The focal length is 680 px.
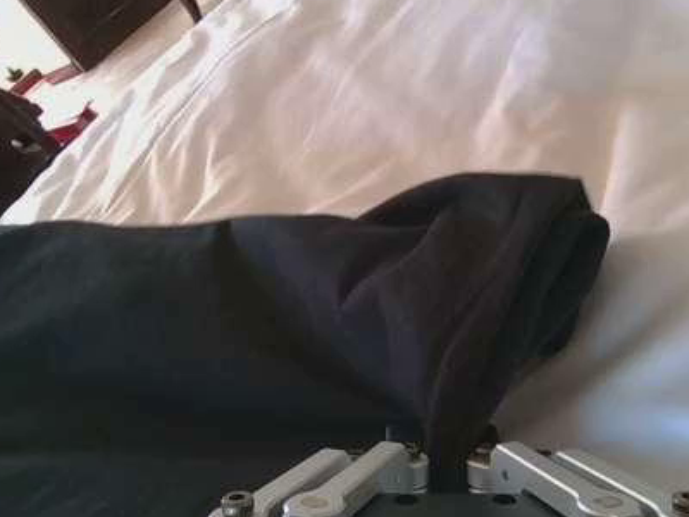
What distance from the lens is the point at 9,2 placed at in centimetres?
459.3

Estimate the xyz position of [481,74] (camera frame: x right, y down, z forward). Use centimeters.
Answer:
(8.3, -11.1, 40.5)

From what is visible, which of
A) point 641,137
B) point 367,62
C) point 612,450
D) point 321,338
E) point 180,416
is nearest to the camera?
point 612,450

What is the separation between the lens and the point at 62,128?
11.588 ft

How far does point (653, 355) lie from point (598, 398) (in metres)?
0.022

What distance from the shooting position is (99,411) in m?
0.281

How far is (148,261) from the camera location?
291 mm

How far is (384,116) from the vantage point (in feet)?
1.426

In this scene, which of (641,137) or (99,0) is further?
(99,0)

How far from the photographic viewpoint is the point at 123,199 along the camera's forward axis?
557 millimetres

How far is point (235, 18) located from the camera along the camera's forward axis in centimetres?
85.5

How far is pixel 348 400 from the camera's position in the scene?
232 mm

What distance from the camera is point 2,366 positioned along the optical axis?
0.993 ft

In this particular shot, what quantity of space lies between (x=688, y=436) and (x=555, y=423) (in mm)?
42

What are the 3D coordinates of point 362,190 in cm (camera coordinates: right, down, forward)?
(1.1, -3.9, 39.4)

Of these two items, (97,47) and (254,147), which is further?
(97,47)

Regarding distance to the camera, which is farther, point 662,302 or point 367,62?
point 367,62

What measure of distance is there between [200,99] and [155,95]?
168mm

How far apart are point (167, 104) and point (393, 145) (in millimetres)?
341

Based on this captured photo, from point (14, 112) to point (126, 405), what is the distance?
363.9 centimetres

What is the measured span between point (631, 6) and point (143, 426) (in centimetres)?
33.2

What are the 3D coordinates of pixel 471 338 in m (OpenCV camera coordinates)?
(0.036, 0.023, 0.187)

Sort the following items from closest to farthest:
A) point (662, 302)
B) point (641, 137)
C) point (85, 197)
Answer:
point (662, 302) < point (641, 137) < point (85, 197)
